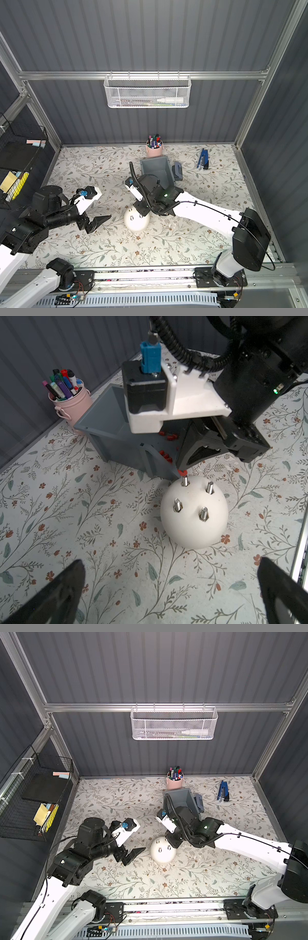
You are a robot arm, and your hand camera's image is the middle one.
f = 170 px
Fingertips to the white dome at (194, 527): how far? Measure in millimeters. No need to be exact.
167
